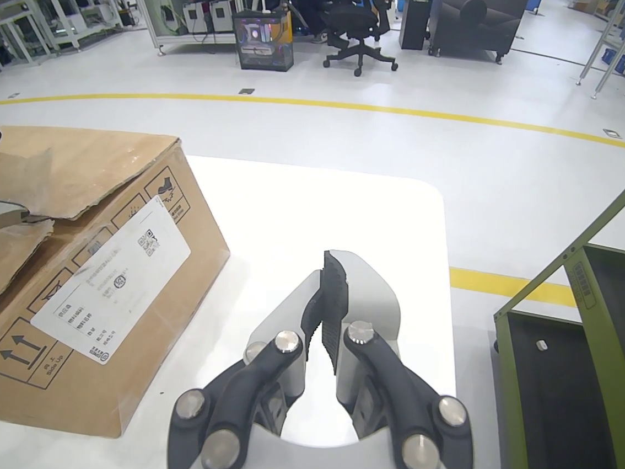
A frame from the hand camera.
Input: Longest side of the white label at <109, 278> — how long?
1) 0.075 m
2) 0.044 m
3) 0.217 m
4) 0.127 m
Output: 4
